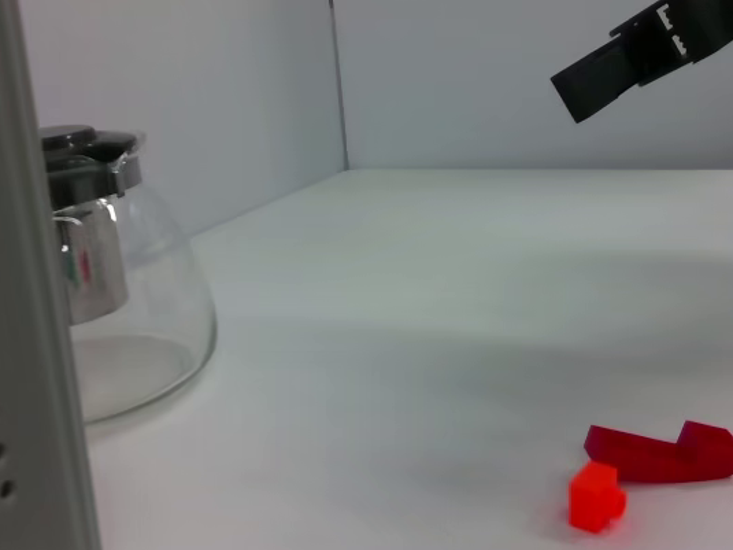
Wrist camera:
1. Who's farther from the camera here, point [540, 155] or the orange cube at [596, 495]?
point [540, 155]
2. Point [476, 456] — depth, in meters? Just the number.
0.313
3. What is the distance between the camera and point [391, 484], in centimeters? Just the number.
29.9
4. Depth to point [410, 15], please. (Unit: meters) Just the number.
0.793
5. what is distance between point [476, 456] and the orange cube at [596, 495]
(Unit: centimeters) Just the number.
6.0
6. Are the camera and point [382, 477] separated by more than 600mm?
nope
